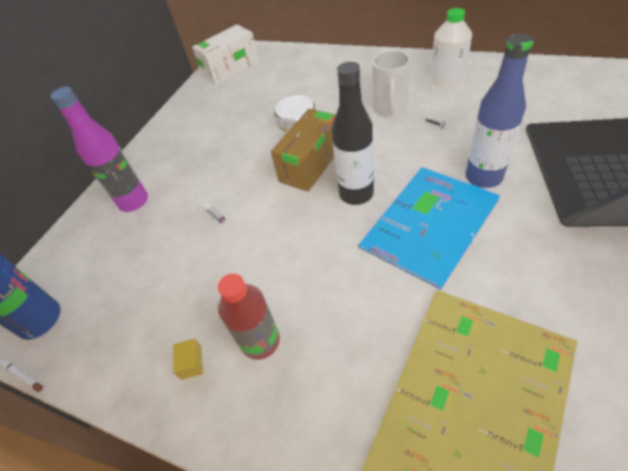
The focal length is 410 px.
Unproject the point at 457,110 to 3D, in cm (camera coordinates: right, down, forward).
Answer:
(27.7, -24.3, 80.9)

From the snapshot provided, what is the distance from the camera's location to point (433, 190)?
2.221 ft

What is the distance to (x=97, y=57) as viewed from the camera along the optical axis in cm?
94.3

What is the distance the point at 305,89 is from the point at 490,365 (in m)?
0.681

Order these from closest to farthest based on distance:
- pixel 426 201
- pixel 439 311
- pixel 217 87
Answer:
pixel 439 311 < pixel 426 201 < pixel 217 87

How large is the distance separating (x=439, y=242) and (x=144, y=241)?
1.578 ft

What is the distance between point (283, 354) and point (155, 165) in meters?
0.493

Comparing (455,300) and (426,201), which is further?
(426,201)

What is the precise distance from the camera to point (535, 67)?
862 millimetres

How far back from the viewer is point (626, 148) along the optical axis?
26.73 inches

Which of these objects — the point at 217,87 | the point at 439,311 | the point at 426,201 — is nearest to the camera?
the point at 439,311

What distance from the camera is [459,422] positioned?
463mm

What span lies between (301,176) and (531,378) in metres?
0.431

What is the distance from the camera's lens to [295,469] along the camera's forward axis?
0.463 metres

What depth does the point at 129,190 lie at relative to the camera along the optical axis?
716mm

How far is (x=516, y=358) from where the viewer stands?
49.8 cm

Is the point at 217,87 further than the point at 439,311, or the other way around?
the point at 217,87

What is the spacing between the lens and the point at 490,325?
526mm

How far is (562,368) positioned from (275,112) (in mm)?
633

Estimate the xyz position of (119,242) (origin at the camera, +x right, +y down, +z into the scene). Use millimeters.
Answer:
(-336, 12, 704)

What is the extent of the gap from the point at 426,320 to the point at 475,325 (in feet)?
0.190

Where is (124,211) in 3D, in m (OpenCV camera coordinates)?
(-0.348, -0.044, 0.749)
